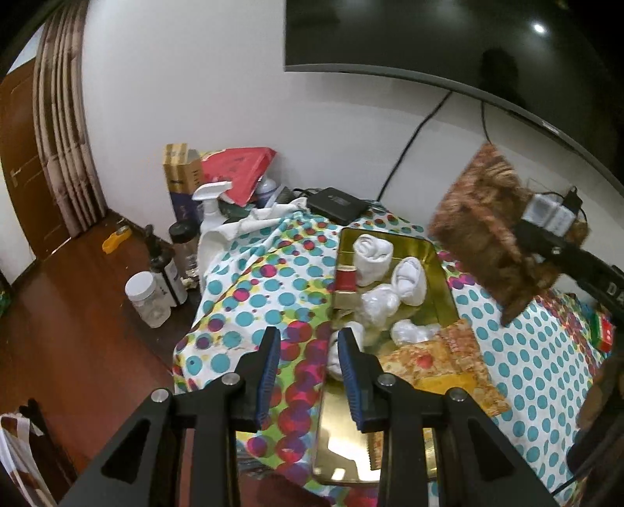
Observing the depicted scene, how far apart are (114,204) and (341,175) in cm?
211.2

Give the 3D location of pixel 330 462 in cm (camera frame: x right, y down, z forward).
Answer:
(2.2, 18.4, 17.2)

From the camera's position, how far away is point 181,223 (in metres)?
0.49

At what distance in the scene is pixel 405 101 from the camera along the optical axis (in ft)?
1.15

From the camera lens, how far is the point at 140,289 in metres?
0.39

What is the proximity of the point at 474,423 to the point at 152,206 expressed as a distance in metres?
1.50

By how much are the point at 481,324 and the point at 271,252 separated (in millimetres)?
366

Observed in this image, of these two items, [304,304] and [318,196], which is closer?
[304,304]

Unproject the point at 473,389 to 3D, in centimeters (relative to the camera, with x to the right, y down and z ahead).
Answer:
(15.3, 11.1, 16.1)

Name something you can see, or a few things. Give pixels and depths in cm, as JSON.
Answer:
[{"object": "gold tin", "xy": [434, 276], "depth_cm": 32.4}, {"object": "brown snack packet", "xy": [487, 234], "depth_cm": 14.3}, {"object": "red spool", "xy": [345, 277], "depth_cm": 30.4}, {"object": "spotted cloth", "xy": [253, 296], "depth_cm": 32.8}, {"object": "flat patterned packet", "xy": [441, 362], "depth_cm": 19.0}]

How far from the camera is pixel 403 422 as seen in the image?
5.5 centimetres

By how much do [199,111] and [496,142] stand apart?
0.81 metres

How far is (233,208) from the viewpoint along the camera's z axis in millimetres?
508

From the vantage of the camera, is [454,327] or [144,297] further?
[144,297]

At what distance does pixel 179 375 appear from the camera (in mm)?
274

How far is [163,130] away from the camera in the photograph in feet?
2.34

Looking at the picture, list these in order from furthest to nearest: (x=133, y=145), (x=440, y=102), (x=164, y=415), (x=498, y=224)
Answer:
(x=133, y=145)
(x=440, y=102)
(x=498, y=224)
(x=164, y=415)

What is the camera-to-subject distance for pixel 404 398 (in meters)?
0.07
